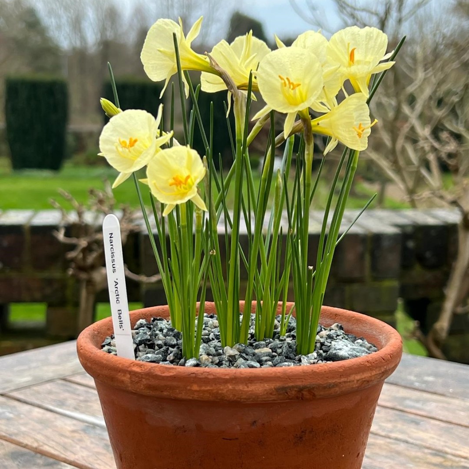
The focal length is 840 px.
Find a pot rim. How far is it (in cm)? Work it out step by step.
Position in the image: (246, 376)
Edge pixels: (84, 367), (398, 362)
Size in the image = sqrt((398 - 84)^2 + (367 - 362)^2) = 314 px
Actual size: about 18.4 cm
Depth = focal length * actual size / size in the image = 840 * 18.4 / 314 = 49.2 cm
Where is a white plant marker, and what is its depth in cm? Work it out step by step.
Position in the image: (117, 287)
Edge pixels: (110, 214), (125, 357)
Size in the image = sqrt((125 - 110)^2 + (357 - 214)^2) = 144 px
Actual size: about 9.0 cm
Depth = focal length * actual size / size in the image = 840 * 9.0 / 144 = 52.5 cm
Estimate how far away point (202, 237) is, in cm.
55.2
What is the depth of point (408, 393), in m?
0.773
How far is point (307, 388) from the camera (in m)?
0.489
